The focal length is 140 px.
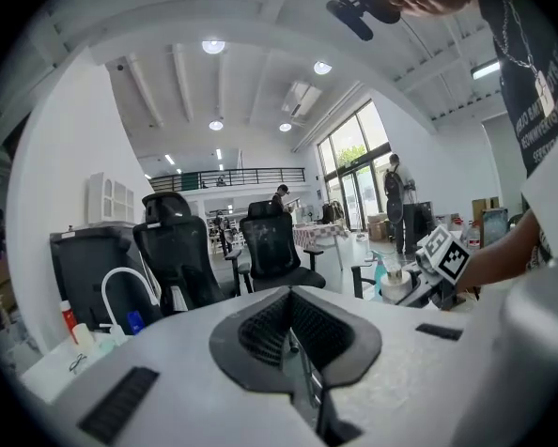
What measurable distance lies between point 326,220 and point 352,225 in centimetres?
115.9

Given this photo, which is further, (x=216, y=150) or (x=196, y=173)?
(x=216, y=150)

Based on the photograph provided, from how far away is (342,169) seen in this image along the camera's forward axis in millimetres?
5380

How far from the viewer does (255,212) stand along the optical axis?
1383 mm

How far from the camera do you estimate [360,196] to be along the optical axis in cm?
497.0

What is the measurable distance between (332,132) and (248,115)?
400.1cm

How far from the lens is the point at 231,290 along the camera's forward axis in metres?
1.00

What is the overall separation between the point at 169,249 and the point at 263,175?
645.1 centimetres

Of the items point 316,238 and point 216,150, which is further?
point 216,150

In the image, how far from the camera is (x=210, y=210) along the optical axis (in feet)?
22.07

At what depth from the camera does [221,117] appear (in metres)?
5.20

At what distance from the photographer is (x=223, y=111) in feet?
16.34

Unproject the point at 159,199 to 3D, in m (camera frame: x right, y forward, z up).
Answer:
(-0.629, 0.621, 0.120)

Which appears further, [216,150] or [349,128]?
[216,150]

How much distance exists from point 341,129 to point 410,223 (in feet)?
16.38

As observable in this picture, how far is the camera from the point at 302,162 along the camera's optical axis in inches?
284.24

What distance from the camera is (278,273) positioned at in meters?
1.29

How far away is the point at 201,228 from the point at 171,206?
0.677 ft

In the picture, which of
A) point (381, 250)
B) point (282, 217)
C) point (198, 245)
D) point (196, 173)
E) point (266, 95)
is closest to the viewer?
point (198, 245)

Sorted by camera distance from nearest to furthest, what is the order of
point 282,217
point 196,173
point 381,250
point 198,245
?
point 198,245
point 282,217
point 381,250
point 196,173

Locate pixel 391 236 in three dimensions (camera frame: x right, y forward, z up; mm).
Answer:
(2984, 3163, -363)

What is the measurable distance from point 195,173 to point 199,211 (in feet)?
5.89

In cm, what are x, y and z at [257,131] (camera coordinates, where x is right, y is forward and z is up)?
(-113.2, 650.3, 470.9)
